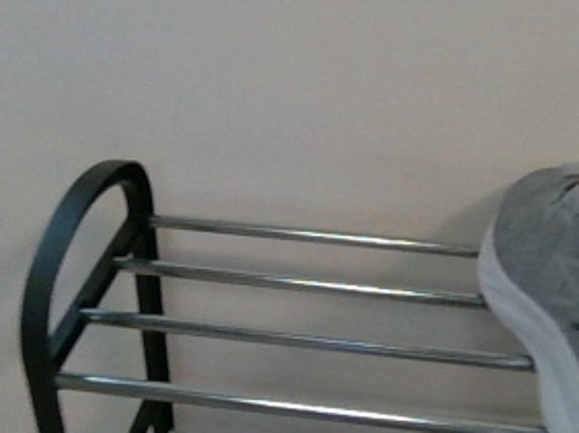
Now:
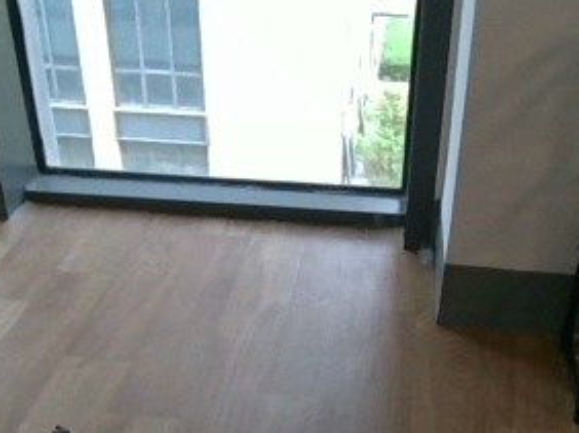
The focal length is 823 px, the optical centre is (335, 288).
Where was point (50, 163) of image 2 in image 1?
out of view
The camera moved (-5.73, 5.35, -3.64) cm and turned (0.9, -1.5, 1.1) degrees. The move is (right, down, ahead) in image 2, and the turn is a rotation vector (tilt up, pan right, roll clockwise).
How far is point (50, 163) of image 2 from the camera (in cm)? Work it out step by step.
Match in image 1: out of view, so can't triangulate
Depth by eye ≈ 175.3 cm
